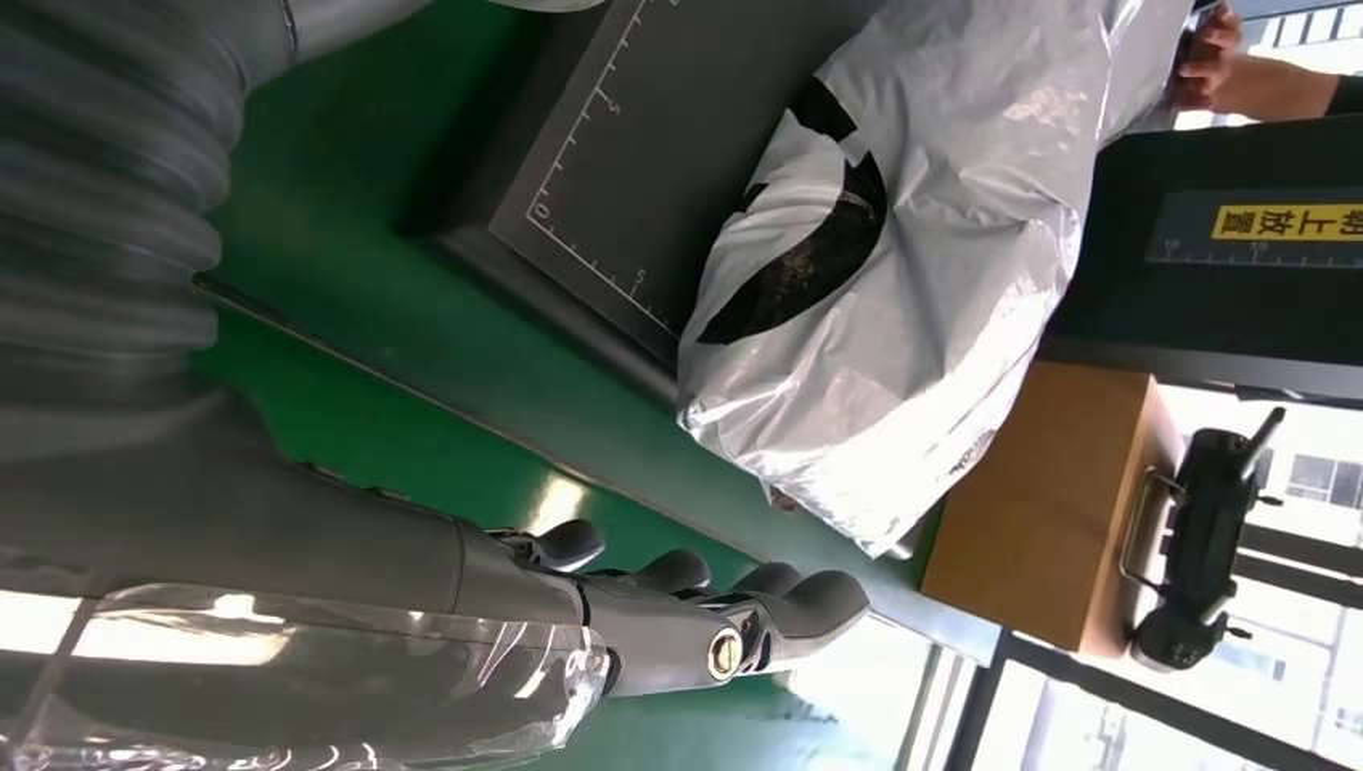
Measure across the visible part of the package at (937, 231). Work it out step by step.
True span ≈ 11.9 cm
Endpoints: (768, 149), (1061, 292)
Span in the image = sqrt((1061 - 768)^2 + (292 - 149)^2) = 326 px
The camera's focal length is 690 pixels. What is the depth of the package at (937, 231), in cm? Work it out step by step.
Depth = focal length * true span / span in the image = 690 * 11.9 / 326 = 25.2 cm
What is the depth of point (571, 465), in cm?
27.9
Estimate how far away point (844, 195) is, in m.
0.254
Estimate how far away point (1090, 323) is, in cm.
39.7
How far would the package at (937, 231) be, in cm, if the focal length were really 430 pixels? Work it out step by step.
Depth = focal length * true span / span in the image = 430 * 11.9 / 326 = 15.7 cm
